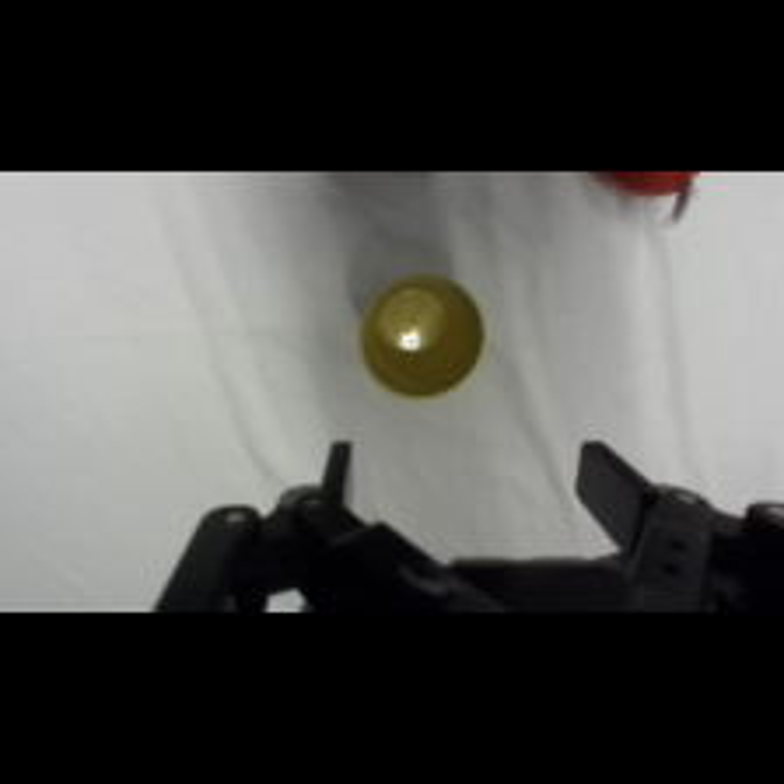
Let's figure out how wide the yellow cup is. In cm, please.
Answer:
9.5
